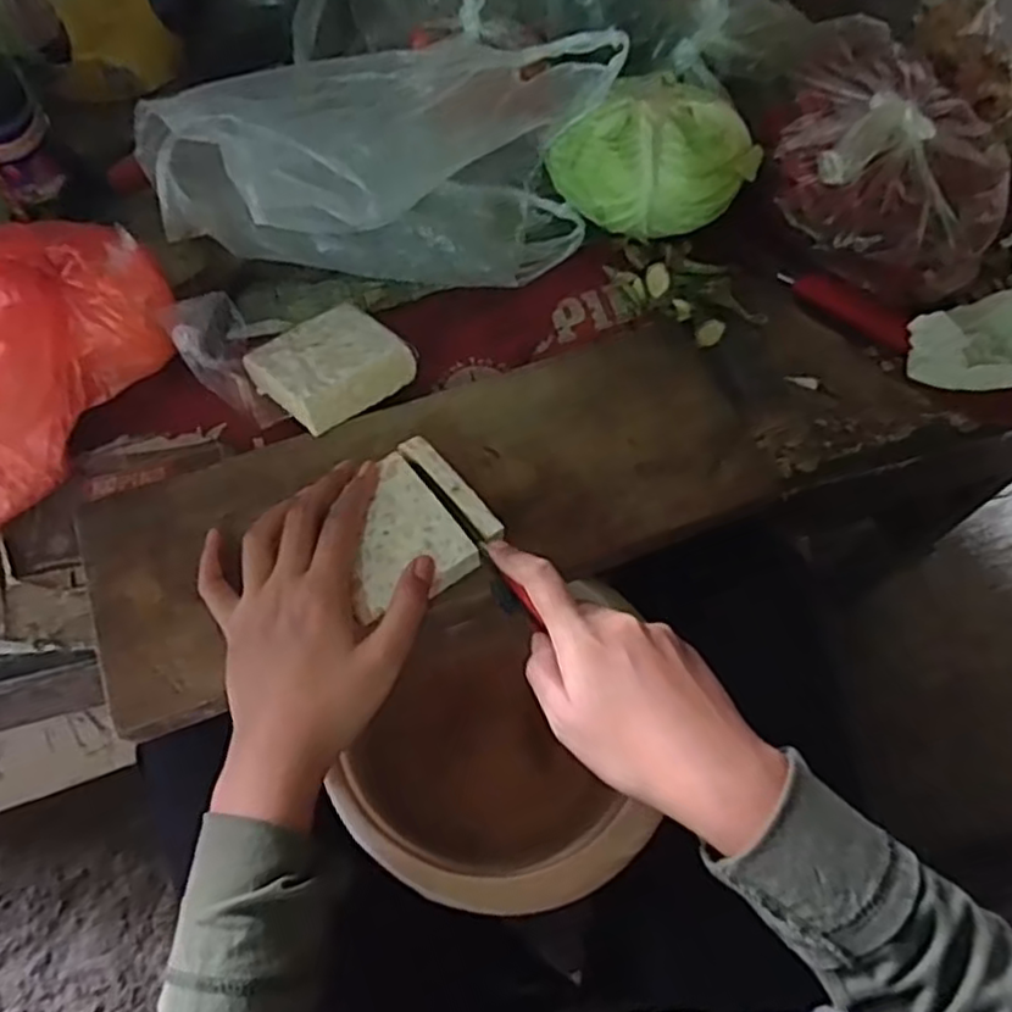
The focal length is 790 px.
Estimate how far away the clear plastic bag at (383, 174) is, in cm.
57.3
